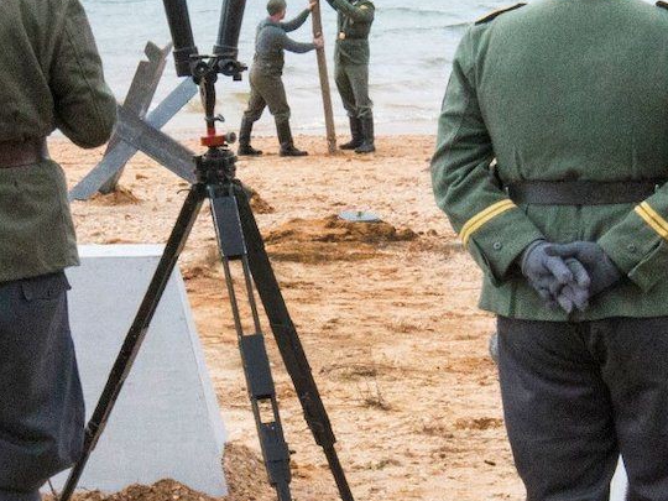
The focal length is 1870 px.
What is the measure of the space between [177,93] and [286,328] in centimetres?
681

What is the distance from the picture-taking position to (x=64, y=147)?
58.3ft

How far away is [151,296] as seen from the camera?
4232 millimetres

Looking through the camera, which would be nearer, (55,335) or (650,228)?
(650,228)

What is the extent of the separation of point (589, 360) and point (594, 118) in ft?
1.61

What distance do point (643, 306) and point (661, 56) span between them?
49 centimetres

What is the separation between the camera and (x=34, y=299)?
4.15 meters

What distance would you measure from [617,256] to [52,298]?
1327 millimetres

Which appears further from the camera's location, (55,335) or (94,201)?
(94,201)

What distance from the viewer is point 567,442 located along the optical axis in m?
3.75

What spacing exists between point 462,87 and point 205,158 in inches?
24.2

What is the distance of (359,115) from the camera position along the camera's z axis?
58.1 ft

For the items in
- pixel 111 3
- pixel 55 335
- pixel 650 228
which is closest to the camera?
pixel 650 228

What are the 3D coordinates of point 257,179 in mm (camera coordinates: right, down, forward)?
(-605, -559, 14994)

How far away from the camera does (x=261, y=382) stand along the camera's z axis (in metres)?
3.99

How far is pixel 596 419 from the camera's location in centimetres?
377

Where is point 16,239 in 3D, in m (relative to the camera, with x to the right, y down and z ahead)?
(-0.69, -0.02, 4.09)

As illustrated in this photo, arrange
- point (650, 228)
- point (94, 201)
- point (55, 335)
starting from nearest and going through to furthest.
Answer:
point (650, 228)
point (55, 335)
point (94, 201)

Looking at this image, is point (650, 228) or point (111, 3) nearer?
point (650, 228)

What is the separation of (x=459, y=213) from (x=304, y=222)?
8098 mm

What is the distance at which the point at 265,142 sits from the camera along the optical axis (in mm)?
18813

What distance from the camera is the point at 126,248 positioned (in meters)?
5.84

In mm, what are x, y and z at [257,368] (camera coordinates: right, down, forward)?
(-163, 253, 4011)
